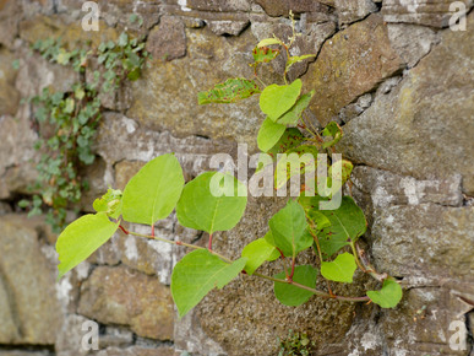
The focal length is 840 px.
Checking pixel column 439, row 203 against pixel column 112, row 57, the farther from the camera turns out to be pixel column 112, row 57.
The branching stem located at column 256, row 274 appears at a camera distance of ninety-nine centimetres.
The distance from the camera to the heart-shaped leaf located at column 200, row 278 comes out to ninety-three centimetres.
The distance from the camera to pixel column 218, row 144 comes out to one hundred eighteen centimetres.
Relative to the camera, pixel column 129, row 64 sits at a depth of one hundred twenty-five centimetres.
